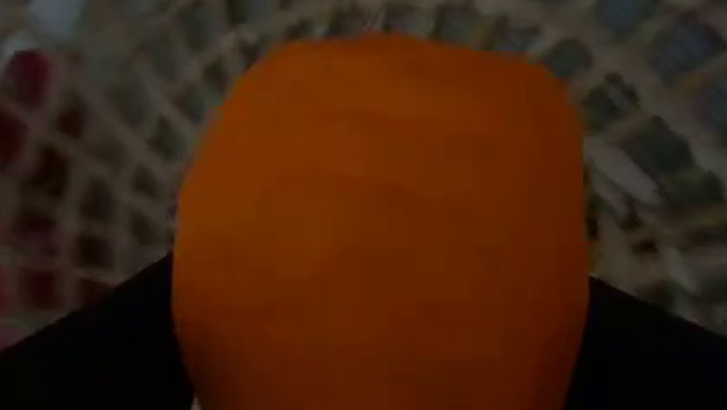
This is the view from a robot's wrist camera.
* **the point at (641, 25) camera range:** 15.7 cm
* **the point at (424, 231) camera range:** 7.5 cm
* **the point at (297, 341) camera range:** 7.6 cm
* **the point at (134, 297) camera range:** 7.7 cm
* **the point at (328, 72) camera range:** 8.2 cm
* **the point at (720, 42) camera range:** 15.3 cm
